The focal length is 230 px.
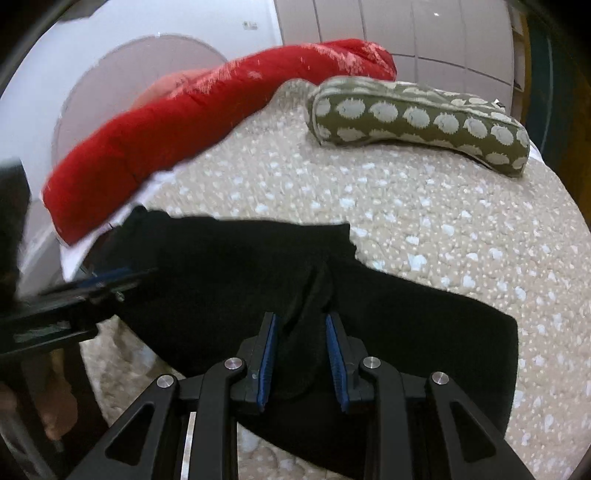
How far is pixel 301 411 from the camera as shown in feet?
0.321

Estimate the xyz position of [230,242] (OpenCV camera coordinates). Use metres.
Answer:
(-0.057, -0.016, 0.188)

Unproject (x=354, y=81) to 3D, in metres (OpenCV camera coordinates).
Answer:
(0.095, -0.301, 0.284)

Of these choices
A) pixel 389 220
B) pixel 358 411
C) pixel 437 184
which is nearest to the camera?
pixel 358 411

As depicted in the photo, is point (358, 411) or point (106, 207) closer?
point (358, 411)

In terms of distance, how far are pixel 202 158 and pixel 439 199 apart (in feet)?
1.369

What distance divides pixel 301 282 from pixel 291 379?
0.211 ft

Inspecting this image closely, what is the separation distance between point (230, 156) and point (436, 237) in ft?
1.220

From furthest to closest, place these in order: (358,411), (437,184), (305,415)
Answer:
1. (437,184)
2. (305,415)
3. (358,411)

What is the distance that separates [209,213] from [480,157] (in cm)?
42.2

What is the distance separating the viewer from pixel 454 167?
259 millimetres

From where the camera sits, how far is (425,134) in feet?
0.881

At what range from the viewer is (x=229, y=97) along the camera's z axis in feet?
1.295

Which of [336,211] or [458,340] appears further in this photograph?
[336,211]

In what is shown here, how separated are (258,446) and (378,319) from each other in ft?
0.354

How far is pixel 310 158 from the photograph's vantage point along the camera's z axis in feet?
1.069

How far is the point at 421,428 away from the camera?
54mm

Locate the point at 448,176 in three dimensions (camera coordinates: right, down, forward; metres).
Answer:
(0.210, -0.118, 0.250)

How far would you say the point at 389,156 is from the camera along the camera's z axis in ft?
0.972

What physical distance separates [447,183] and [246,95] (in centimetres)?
45.6

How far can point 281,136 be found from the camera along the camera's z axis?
422 millimetres

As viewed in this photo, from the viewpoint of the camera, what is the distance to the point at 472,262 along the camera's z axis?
0.161m
